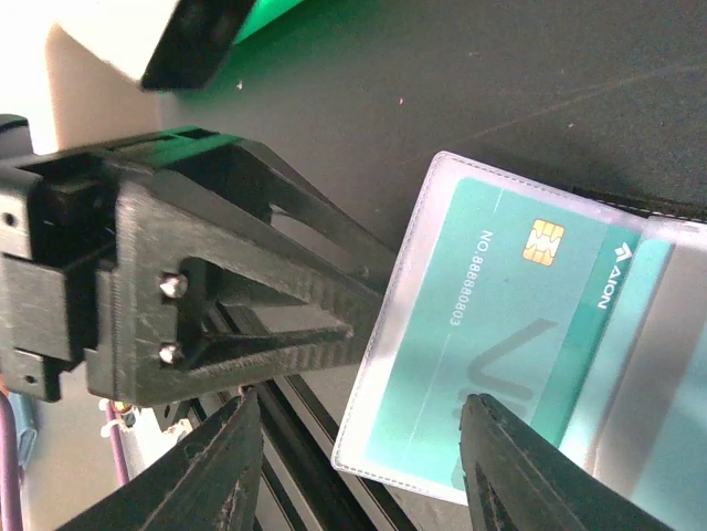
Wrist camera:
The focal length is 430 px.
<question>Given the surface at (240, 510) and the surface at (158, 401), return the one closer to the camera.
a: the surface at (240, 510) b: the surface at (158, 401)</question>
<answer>a</answer>
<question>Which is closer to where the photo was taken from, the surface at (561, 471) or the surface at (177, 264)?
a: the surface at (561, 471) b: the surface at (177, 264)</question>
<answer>a</answer>
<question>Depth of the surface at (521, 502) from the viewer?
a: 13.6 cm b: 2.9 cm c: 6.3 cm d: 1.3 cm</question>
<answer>c</answer>
